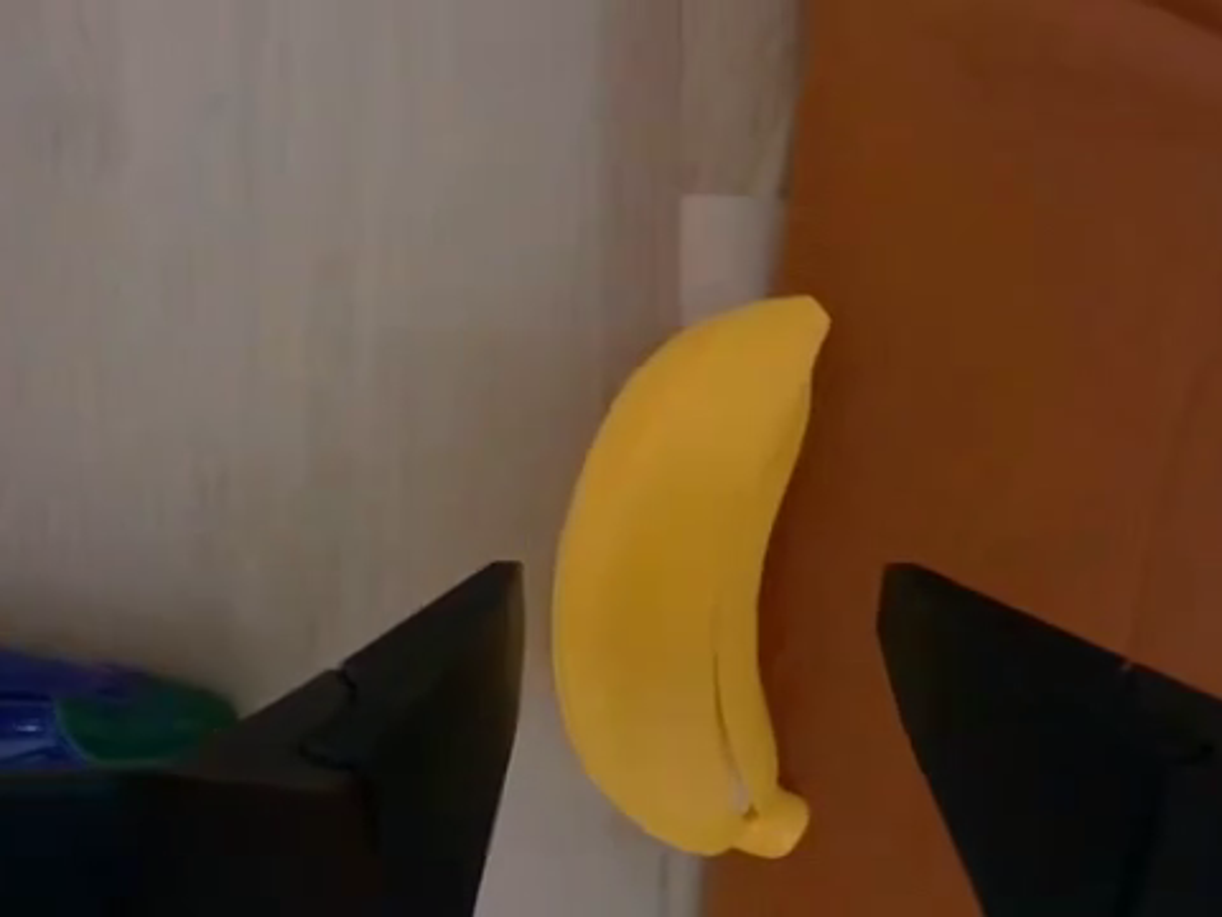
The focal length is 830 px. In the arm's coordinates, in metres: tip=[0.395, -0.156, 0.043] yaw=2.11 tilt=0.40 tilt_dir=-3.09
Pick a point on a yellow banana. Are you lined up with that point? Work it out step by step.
Yellow banana: pixel (691, 459)
Going straight down, the gripper lands at: (680, 594)
Gap right in the image ≈ 0.002 m
Gap up in the image ≈ 0.020 m
Image right, in the arm's axes = (cos(yaw), sin(yaw)) = (cos(2.11), sin(2.11)) = (-0.513, 0.858)
Image up, in the arm's axes = (-sin(yaw), cos(yaw)) = (-0.858, -0.513)
Move = gap right · image right + gap up · image up = 0.002 · (-0.513, 0.858) + 0.020 · (-0.858, -0.513) = (-0.018, -0.009) m
Goal = tip + move = (0.395, -0.156) + (-0.018, -0.009) = (0.377, -0.165) m
Distance to move = √((-0.018)² + (-0.009)²) = 0.02012 m
Lined up (within 0.02 m)? 0.02012 ≥ 0.02, so no
